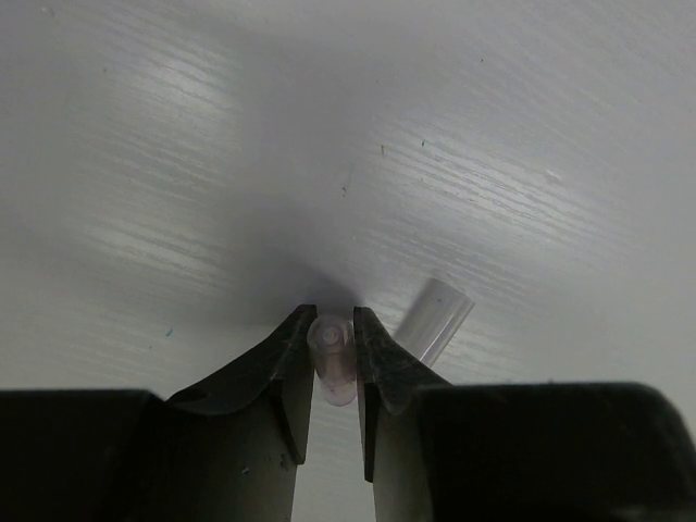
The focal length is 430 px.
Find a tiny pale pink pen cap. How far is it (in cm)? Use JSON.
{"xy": [332, 357], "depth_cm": 13.1}
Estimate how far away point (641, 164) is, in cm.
14.7
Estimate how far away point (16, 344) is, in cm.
13.8
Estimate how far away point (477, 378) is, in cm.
17.0
